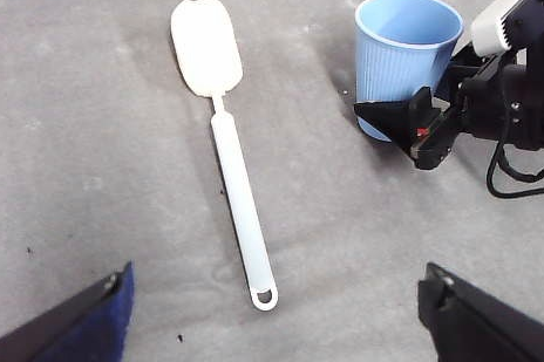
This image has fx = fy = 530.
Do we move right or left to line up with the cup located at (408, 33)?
Right
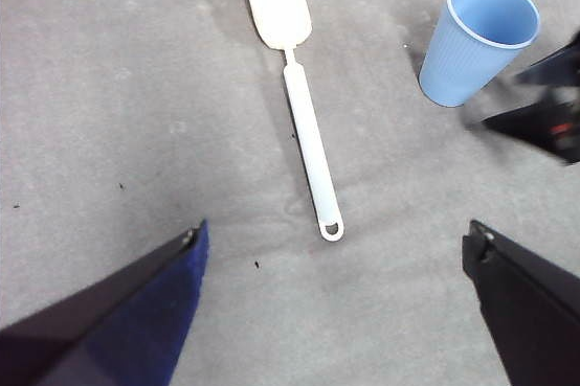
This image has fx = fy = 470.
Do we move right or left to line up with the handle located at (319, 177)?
Left
